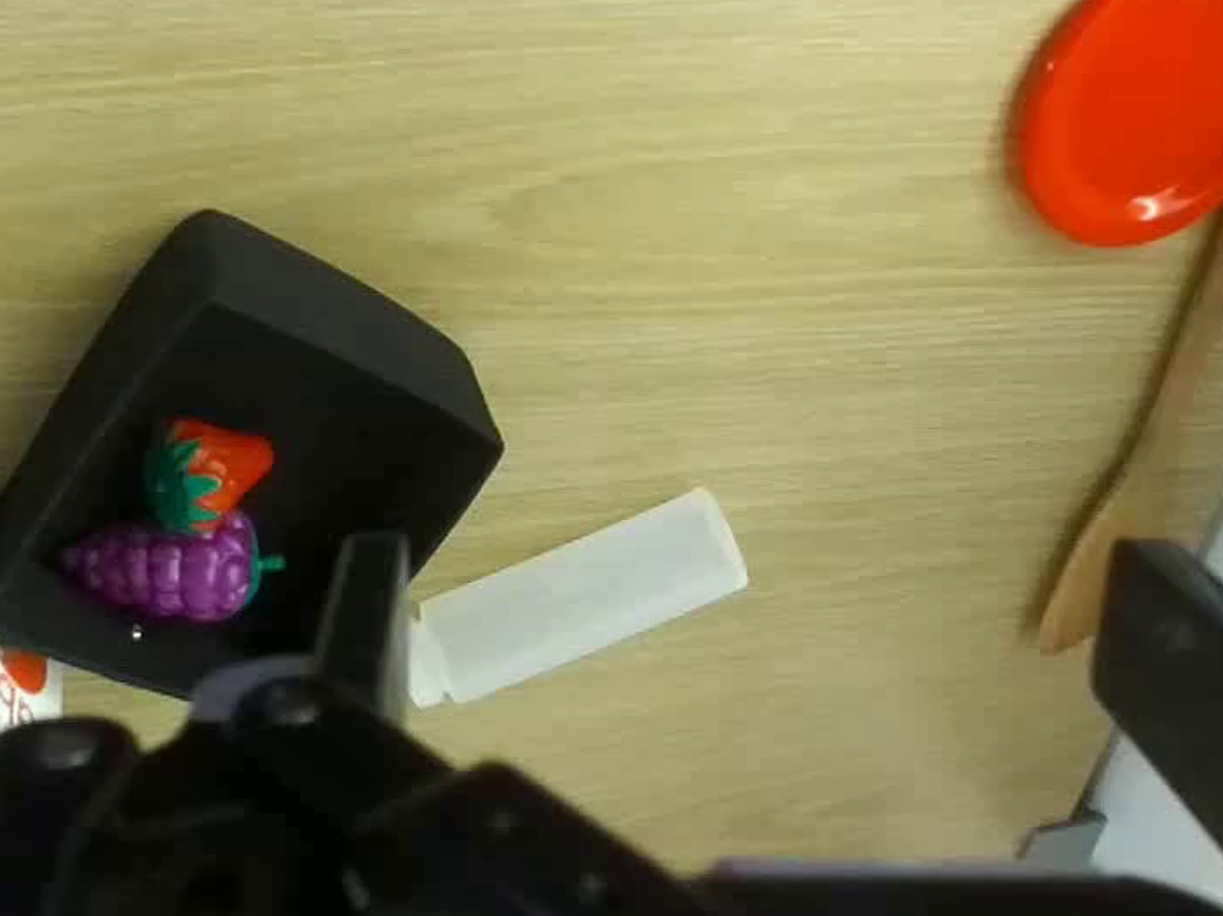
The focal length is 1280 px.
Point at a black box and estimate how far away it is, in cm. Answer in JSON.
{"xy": [349, 419], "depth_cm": 54.0}
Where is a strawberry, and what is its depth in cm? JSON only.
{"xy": [210, 463], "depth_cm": 48.5}
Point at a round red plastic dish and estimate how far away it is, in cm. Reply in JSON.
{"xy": [1162, 84], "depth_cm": 55.5}
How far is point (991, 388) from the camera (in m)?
0.634
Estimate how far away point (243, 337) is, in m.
0.506
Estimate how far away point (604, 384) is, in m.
0.570
